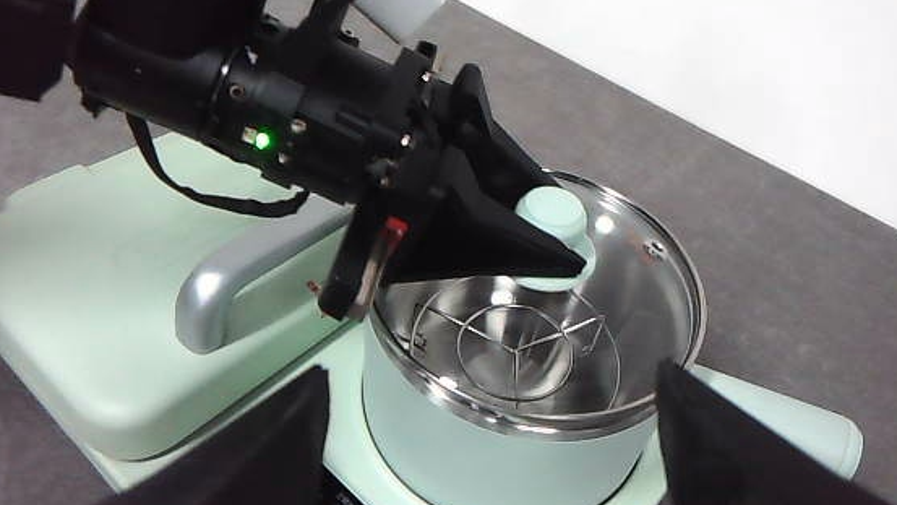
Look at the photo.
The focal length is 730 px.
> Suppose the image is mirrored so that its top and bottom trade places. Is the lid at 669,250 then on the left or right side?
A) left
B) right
B) right
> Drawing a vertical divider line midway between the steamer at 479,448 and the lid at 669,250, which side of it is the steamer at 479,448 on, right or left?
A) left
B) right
A) left
